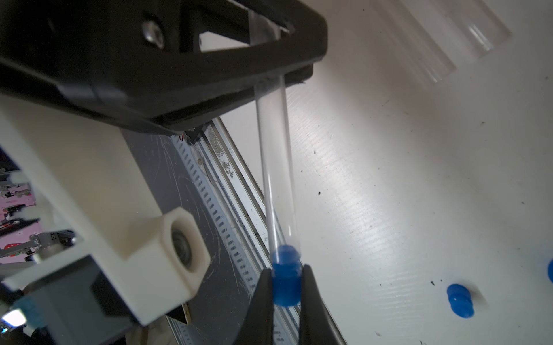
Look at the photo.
If someone wrongly assumed the test tube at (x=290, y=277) and the blue stopper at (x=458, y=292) were equally far from the camera, would they overestimate or underestimate how big the test tube is compared with the blue stopper? Answer: overestimate
Which half of the photo could you skip when looking for the blue stopper, left or right? Answer: left
Tapping the blue stopper on its right edge sends it which way, away from the centre or toward the centre of the image? Answer: toward the centre
